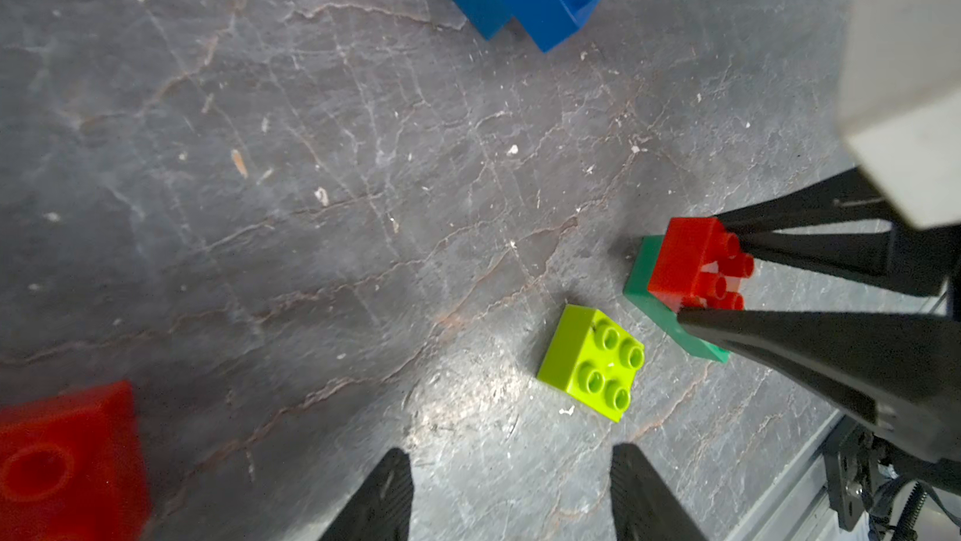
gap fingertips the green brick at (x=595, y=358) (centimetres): 6
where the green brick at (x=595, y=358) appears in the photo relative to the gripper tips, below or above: above
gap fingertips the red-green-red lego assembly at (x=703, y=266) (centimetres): 11
